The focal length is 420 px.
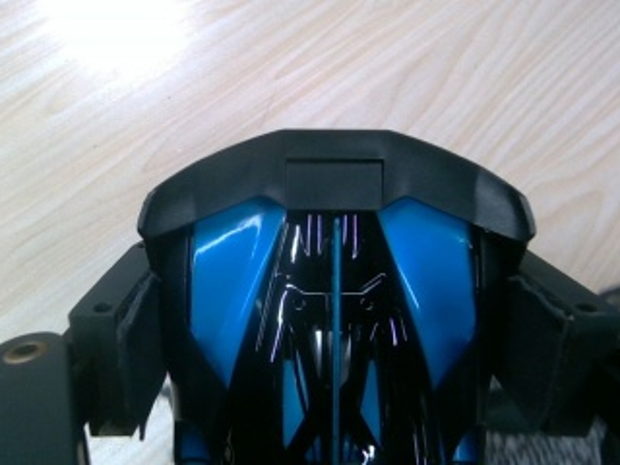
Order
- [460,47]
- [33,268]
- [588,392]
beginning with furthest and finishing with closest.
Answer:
[460,47] → [33,268] → [588,392]

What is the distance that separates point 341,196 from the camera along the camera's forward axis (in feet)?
0.237

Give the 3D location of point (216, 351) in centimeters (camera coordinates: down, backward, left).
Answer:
(2.0, -7.1, 1.6)

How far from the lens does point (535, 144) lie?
27.3 centimetres

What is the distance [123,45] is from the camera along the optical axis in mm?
259

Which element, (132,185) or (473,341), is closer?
(473,341)

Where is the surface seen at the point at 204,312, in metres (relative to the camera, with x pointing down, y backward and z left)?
(0.014, -0.072, 0.018)

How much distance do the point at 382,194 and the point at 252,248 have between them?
24mm

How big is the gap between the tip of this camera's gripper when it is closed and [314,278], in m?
0.041

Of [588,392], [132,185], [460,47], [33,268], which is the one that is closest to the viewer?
[588,392]

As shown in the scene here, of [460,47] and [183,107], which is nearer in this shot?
[183,107]

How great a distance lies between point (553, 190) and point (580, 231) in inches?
1.09

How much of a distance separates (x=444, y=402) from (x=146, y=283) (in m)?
0.055

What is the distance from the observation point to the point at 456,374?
74 millimetres

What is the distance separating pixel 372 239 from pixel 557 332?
0.030 meters

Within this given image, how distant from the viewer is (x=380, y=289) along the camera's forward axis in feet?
0.241

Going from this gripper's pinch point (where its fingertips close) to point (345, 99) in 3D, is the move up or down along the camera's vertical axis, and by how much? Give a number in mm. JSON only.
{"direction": "up", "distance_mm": 91}

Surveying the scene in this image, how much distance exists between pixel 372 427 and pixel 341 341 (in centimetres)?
1.5

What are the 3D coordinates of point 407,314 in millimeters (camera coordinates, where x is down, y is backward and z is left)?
(14, -74, -17)

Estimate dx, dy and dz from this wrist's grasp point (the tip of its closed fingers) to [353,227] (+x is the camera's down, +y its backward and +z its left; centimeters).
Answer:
(-0.8, 4.0, -0.6)

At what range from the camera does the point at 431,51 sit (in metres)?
0.289

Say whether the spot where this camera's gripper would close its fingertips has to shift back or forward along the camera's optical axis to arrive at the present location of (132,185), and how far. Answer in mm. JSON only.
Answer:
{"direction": "forward", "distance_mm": 112}

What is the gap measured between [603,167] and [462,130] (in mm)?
91

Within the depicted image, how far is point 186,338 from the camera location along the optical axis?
7.1cm

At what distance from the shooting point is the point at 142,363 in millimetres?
67

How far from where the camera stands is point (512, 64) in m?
0.295
